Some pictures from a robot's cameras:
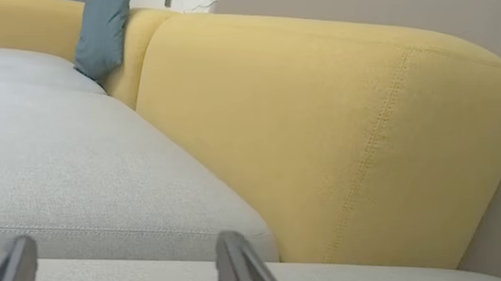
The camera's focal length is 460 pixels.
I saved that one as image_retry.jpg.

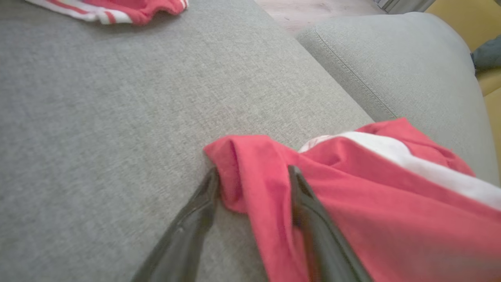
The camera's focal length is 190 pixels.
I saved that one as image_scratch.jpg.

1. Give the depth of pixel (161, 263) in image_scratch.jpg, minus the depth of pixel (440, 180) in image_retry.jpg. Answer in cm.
-74.1 cm
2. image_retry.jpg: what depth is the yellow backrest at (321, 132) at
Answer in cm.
80.8 cm
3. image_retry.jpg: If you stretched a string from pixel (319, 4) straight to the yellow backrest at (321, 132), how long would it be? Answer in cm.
69.9 cm
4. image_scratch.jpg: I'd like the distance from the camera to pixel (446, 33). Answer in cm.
107.9 cm
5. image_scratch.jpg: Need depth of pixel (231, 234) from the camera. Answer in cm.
9.2 cm
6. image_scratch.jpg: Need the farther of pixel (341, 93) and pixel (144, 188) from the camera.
pixel (341, 93)
